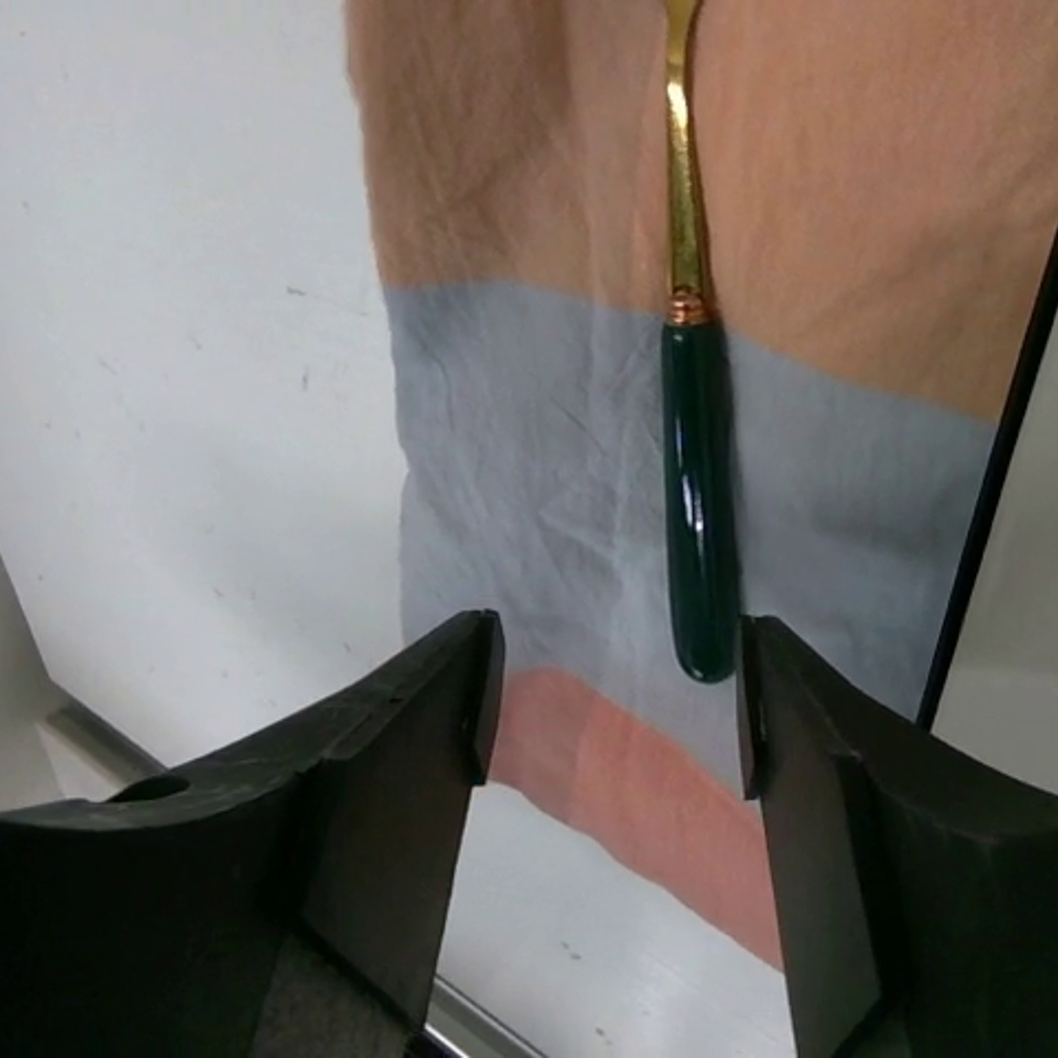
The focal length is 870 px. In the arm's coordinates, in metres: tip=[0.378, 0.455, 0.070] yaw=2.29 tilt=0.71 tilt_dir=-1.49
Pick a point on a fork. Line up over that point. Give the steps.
Fork: pixel (697, 497)
Where the gripper would land: (711, 560)
Offset right in the picture: about -0.002 m
Offset up in the picture: about 0.014 m
Picture right, in the arm's axes = (cos(yaw), sin(yaw)) = (cos(2.29), sin(2.29)) = (-0.659, 0.752)
Picture up, in the arm's axes = (-sin(yaw), cos(yaw)) = (-0.752, -0.659)
Move = offset right * picture right + offset up * picture up = -0.002 * (-0.659, 0.752) + 0.014 * (-0.752, -0.659) = (-0.009, -0.011) m
Goal = tip + move = (0.378, 0.455) + (-0.009, -0.011) = (0.369, 0.444) m
Length of the move = sqrt((-0.009)^2 + (-0.011)^2) = 0.014 m
Lined up already (within 0.02 m)? 0.014 < 0.02, so yes
